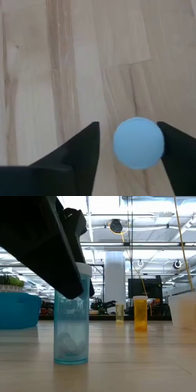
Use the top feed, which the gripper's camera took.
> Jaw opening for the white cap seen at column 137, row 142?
0.025 m
